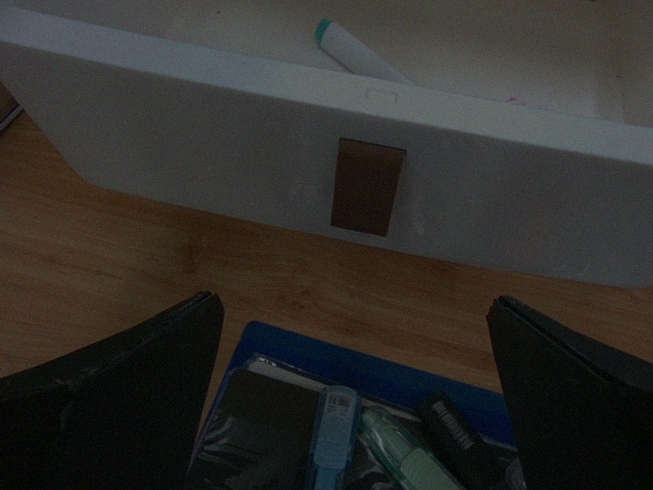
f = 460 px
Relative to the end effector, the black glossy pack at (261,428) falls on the left.
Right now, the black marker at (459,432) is 6.8 inches from the gripper tips.
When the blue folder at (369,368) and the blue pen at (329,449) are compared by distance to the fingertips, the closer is the blue pen.
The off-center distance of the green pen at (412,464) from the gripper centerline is 1.3 inches right.
